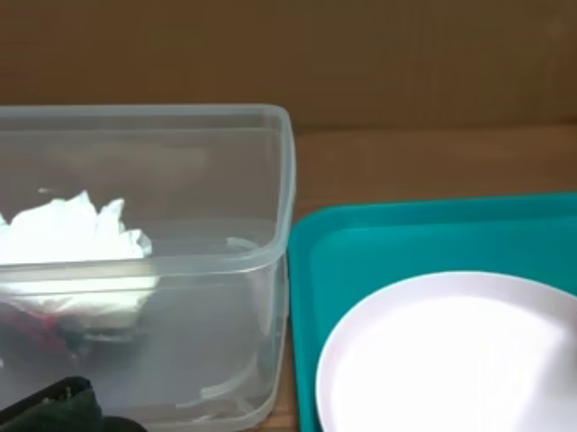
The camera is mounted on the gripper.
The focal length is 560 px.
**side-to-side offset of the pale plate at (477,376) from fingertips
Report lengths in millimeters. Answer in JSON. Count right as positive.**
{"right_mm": 60}

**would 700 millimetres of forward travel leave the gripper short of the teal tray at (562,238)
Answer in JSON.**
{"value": false}

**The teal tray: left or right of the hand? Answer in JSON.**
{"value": "right"}

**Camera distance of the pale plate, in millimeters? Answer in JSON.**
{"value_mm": 314}

